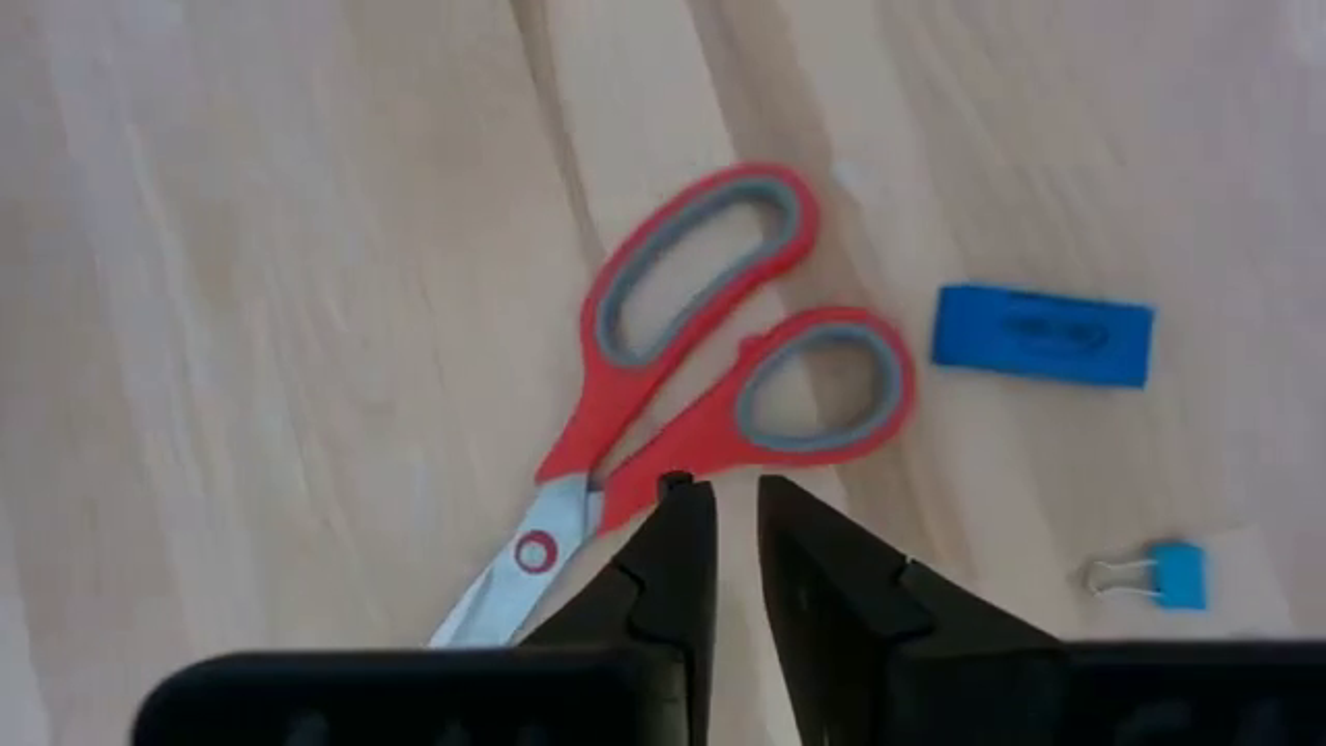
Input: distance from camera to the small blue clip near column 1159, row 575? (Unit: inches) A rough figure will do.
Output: Around 7 inches.
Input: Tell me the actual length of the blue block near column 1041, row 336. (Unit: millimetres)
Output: Around 51 millimetres.
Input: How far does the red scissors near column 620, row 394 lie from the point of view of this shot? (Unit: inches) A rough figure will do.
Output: Around 7 inches.
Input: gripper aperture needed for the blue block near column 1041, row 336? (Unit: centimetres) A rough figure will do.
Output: Around 2 centimetres.
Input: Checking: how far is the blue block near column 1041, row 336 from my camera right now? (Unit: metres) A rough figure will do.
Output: Around 0.17 metres.
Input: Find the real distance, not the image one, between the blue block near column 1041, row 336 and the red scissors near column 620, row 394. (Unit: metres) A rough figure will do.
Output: Around 0.11 metres.
